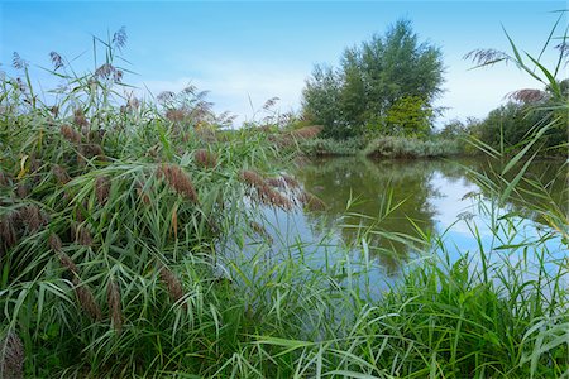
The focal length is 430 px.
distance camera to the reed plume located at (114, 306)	6 feet
